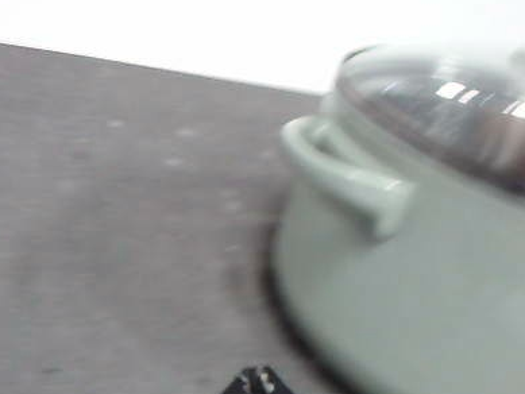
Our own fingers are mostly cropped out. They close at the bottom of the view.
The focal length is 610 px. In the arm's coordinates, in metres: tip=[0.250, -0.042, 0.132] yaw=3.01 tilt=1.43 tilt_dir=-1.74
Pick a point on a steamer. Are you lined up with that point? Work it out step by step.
Steamer: at (448, 331)
Where the gripper would land if lowered vertically: below the picture
Gap right in the picture ≈ 0.094 m
Gap up in the picture ≈ 0.111 m
Picture right, in the arm's axes = (cos(yaw), sin(yaw)) = (cos(3.01), sin(3.01)) = (-0.991, 0.131)
Picture up, in the arm's axes = (-sin(yaw), cos(yaw)) = (-0.131, -0.991)
Move = gap right * picture right + gap up * picture up = 0.094 * (-0.991, 0.131) + 0.111 * (-0.131, -0.991) = (-0.108, -0.098) m
Goal = tip + move = (0.250, -0.042) + (-0.108, -0.098) = (0.142, -0.140) m
Distance to move = sqrt((-0.108)^2 + (-0.098)^2) = 0.146 m
Lined up (within 0.02 m)? 0.146 >= 0.02, so no
